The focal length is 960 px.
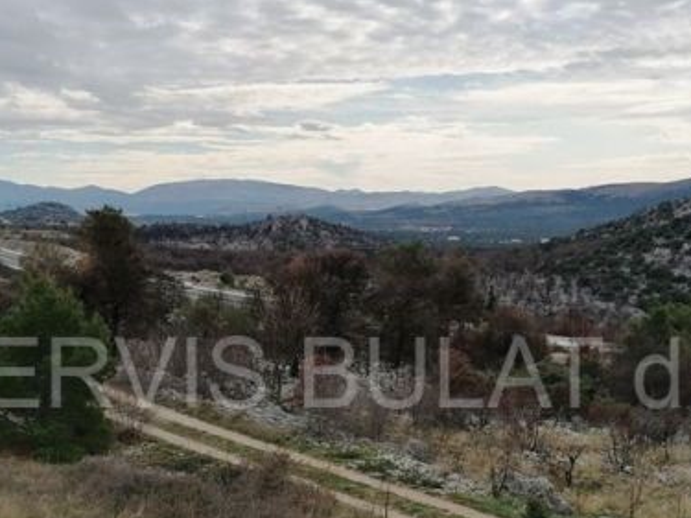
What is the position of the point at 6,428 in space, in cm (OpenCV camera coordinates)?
(-527, 263, 1445)

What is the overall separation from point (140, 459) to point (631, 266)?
197 ft

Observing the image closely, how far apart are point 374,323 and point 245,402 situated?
10.7 metres

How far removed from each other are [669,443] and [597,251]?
5351cm

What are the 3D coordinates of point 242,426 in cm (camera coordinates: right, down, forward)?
(-232, 377, 2110)

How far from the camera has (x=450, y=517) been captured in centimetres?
1365

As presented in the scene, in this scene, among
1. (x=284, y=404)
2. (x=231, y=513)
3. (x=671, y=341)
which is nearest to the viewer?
(x=231, y=513)

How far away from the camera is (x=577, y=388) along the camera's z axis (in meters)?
31.1

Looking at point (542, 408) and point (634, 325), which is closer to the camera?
point (542, 408)

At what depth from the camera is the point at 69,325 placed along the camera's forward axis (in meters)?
14.7

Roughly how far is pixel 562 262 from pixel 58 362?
6513cm

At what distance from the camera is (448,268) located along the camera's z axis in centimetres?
3446

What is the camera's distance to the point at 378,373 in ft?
97.0

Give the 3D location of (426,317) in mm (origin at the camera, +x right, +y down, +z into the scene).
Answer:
(2786, 2077, 33126)

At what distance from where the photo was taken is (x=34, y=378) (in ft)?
48.0

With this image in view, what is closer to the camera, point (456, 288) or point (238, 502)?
point (238, 502)

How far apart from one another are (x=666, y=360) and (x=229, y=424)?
16703 mm

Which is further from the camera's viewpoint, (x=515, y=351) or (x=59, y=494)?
(x=515, y=351)

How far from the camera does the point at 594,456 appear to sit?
2225 centimetres

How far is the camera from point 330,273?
34170 millimetres

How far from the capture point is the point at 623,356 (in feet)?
109

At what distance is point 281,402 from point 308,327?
5596 millimetres

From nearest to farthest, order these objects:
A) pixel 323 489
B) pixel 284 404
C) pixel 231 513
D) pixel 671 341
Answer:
pixel 231 513, pixel 323 489, pixel 284 404, pixel 671 341
